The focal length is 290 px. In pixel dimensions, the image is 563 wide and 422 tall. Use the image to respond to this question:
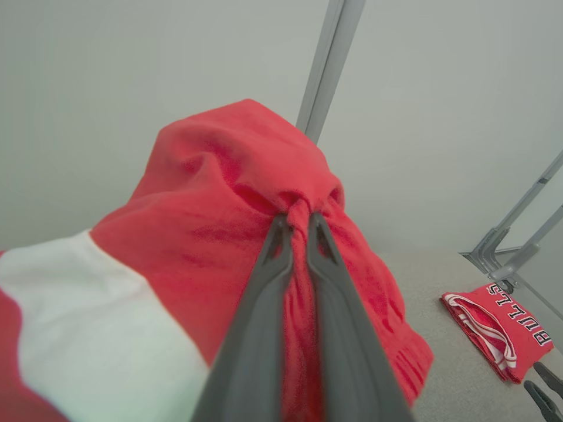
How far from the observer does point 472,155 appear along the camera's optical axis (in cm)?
86.8

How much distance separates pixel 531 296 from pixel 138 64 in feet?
5.108

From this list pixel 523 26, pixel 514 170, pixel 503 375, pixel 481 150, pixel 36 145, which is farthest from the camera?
pixel 514 170

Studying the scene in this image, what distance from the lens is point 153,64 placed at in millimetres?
496

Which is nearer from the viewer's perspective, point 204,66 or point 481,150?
point 204,66

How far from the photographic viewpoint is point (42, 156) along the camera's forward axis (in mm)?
541

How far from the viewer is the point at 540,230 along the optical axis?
1.081 meters

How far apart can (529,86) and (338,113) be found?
0.604m

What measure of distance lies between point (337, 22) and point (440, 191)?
0.672 m

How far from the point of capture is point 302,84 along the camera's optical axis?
58.8 centimetres

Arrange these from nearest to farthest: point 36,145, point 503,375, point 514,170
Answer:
point 503,375 → point 36,145 → point 514,170

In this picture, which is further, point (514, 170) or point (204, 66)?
point (514, 170)

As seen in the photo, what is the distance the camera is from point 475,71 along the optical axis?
2.203 feet

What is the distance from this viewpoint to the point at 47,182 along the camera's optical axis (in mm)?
574

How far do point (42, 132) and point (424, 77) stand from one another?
785 mm

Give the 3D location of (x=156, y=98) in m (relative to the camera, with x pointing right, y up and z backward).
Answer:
(-0.224, 0.204, -0.531)

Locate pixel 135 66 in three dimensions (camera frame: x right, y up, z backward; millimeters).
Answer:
(-244, 242, -490)

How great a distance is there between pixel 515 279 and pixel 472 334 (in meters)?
0.961

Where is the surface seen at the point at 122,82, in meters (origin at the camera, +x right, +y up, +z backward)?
(-0.270, 0.219, -0.501)

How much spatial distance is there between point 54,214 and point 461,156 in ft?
3.526

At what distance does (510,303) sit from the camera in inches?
23.03

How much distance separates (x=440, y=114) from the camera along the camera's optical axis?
2.405 ft

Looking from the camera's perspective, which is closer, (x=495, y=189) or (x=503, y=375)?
(x=503, y=375)
